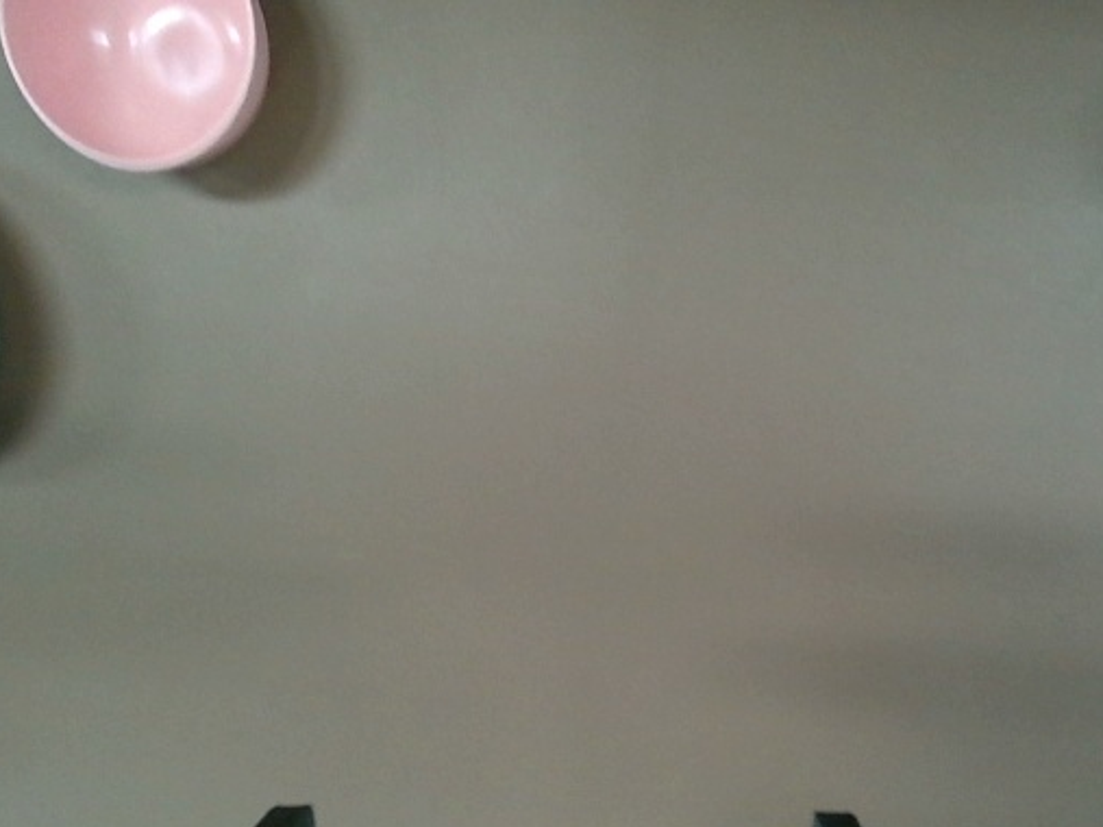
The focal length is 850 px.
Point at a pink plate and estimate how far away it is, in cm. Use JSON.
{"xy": [146, 85], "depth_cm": 47.5}
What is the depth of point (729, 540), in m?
0.519
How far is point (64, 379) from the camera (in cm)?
52.8
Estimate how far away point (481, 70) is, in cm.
46.9
